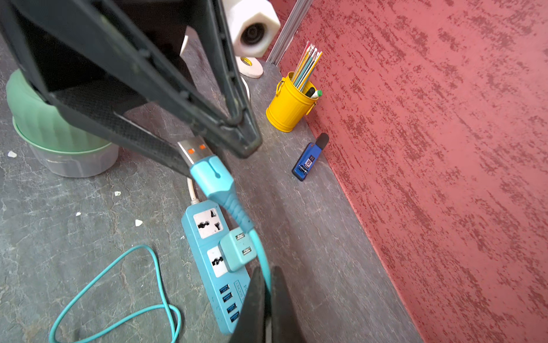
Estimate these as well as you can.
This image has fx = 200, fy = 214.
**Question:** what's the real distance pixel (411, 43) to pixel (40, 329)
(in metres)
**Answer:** 0.698

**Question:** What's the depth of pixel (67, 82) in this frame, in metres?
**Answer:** 0.083

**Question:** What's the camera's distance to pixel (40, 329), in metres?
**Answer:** 0.177

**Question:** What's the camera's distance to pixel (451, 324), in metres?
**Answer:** 0.399

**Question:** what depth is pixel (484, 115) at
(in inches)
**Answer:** 13.8

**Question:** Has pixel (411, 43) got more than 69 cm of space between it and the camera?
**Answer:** no

